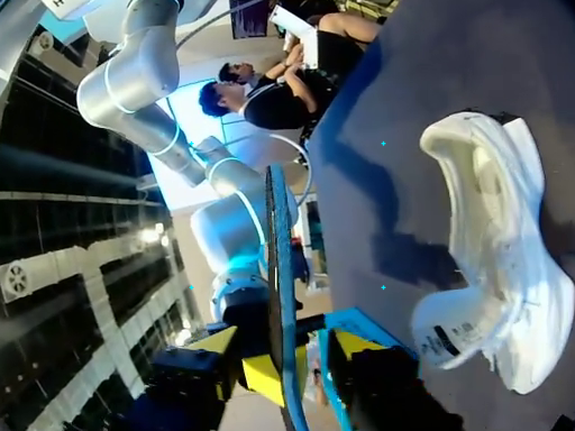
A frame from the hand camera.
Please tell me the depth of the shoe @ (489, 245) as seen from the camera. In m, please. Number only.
0.18
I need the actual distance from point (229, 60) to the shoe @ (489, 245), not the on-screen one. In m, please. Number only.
2.64
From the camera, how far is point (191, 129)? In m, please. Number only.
1.62
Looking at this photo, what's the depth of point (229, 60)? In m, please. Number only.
2.06
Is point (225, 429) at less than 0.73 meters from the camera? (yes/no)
no
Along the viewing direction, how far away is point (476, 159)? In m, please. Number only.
0.19
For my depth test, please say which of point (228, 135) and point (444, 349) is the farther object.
point (228, 135)
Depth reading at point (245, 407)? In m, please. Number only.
1.80
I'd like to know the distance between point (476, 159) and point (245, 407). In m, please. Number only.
2.64
